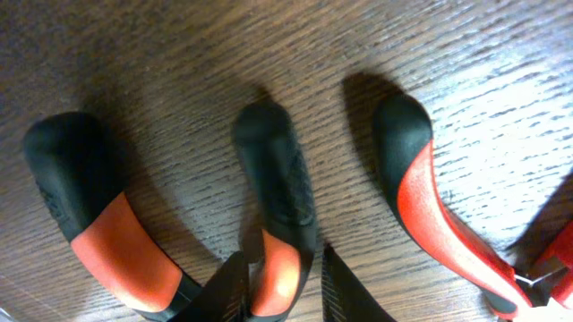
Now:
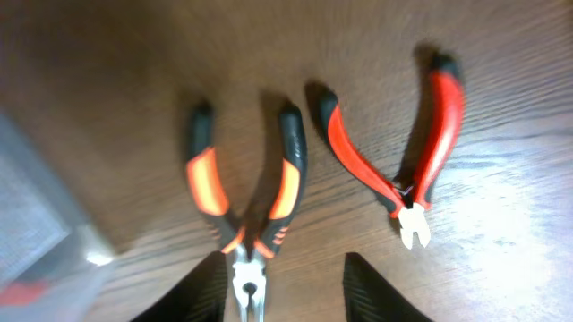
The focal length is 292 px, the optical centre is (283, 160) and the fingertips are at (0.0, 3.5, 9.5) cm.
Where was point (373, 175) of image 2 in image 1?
[478, 262]
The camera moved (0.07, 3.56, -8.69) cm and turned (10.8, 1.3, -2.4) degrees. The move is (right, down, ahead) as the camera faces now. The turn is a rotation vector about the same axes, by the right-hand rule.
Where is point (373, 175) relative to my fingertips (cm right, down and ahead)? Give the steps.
In image 1: (478, 262)
Lens distortion: small
Corrected for the turn = (478, 262) rotated by (-10.8, -1.3, 2.4) degrees = (480, 336)
Parallax in y = 336 − 175 = 161 px
Pixels from centre = 336 − 160 = 176 px
Depth = (focal length × move down − pixels from centre × move ahead) / parallax = (292 × 3.56 − 176 × (-8.69)) / 161 = (1039.52 − (-1529.44)) / 161 = 2568.96 / 161 = 16.0 cm
Right of the camera = (x − centre x) × depth / focal length = (373 − 283) × 16.0 / 292 = 4.9 cm
Down from the camera = (y − centre y) × depth / focal length = (175 − 160) × 16.0 / 292 = 0.8 cm
Offset = (right, down, depth) − fingertips = (4.9, 0.8, 16.0) − (0.0, 3.5, 9.5) = (4.9, -2.7, 6.5) cm
Between the fingers? no
